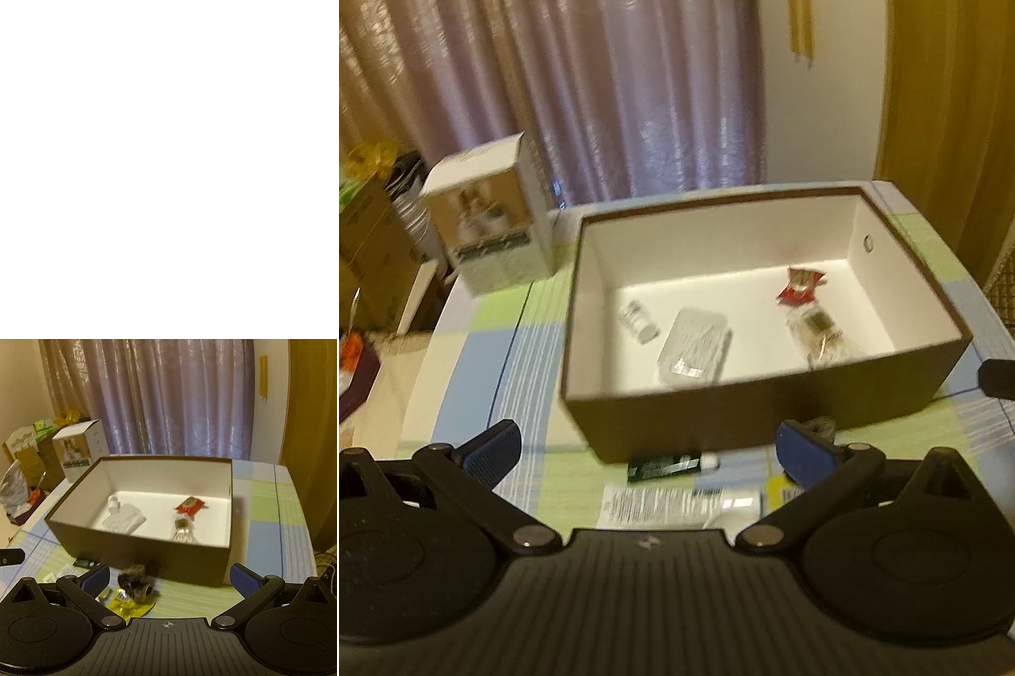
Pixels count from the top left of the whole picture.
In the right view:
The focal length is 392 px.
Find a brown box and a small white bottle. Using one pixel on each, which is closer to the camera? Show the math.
Brown box: pixel (761, 409), depth ≈ 28.3 cm
Small white bottle: pixel (638, 322), depth ≈ 43.3 cm
Depths: 28.3 < 43.3
Answer: brown box
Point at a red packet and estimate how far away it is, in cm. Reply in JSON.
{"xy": [801, 285], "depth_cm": 43.2}
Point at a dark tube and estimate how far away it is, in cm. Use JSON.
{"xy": [667, 466], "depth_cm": 33.3}
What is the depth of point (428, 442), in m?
0.384
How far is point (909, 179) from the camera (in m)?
0.614
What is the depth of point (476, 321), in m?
0.506
